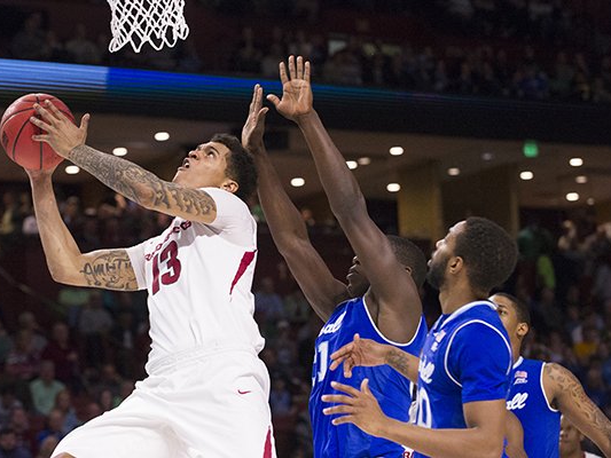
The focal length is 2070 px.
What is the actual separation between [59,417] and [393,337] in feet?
33.1

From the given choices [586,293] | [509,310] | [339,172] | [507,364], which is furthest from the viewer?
[586,293]

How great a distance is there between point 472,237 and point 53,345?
1366cm

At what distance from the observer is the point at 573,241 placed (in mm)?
28429

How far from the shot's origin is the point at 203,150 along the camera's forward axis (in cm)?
790

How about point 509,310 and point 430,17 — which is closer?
point 509,310

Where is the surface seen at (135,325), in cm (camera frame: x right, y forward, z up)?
(-172, 2099, -98)

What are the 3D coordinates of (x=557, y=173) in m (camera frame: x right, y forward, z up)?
(3.88, 31.91, 0.86)

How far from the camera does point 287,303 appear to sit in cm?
2334

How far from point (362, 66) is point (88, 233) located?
514 cm

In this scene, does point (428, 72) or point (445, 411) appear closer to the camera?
point (445, 411)

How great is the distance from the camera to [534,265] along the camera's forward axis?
1066 inches

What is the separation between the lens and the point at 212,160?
25.7 feet

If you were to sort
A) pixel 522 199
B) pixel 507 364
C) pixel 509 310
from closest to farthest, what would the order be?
1. pixel 507 364
2. pixel 509 310
3. pixel 522 199

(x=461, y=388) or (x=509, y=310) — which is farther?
(x=509, y=310)

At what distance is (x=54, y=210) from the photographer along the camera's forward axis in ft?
26.2

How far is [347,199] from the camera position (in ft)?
24.7

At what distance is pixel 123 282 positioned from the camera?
784cm

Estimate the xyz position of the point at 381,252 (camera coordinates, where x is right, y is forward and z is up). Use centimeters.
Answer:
(27, 749, -8)

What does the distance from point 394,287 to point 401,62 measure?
62.0 feet

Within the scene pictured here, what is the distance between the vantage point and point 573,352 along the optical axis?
24093 millimetres

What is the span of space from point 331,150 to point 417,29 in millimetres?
22422

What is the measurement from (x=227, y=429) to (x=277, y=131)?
19686mm
